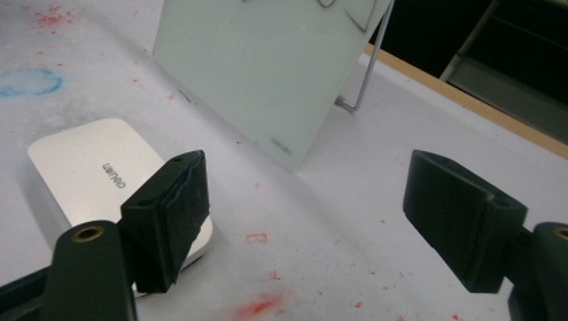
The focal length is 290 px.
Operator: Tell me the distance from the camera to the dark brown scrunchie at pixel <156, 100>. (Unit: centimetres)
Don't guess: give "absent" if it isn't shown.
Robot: absent
